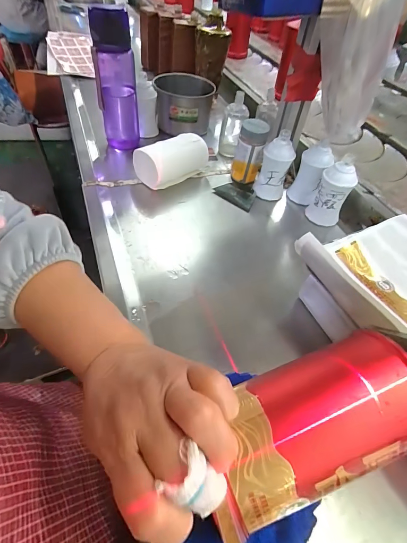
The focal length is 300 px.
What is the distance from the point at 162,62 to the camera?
2.989ft

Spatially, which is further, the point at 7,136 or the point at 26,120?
the point at 7,136

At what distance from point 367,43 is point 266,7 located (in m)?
0.134

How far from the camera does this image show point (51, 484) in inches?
8.77

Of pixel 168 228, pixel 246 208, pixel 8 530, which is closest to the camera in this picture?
pixel 8 530

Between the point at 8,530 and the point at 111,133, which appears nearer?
the point at 8,530

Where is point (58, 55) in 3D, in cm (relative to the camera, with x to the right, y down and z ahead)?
(-43.5, -64.9, 88.7)

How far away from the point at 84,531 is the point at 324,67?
2.022 ft

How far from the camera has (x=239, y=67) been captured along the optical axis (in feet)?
3.206

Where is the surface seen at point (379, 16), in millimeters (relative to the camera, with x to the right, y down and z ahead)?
(208, -301, 348)

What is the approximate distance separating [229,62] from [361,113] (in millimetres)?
734

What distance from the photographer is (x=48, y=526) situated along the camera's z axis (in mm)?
199

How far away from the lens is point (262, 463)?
180mm

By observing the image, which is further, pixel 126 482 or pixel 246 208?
pixel 246 208

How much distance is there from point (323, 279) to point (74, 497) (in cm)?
30.8

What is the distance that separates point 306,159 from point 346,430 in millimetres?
454

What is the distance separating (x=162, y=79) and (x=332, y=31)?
415mm

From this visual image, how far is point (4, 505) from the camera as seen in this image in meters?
0.171

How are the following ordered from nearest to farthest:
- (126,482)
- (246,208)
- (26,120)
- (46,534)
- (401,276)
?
1. (126,482)
2. (46,534)
3. (401,276)
4. (246,208)
5. (26,120)

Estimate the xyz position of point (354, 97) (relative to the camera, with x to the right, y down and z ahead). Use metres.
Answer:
(0.206, -0.238, 0.404)

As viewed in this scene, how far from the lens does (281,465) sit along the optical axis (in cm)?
18.0

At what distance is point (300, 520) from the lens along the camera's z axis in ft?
0.718

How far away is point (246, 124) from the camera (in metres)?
0.522
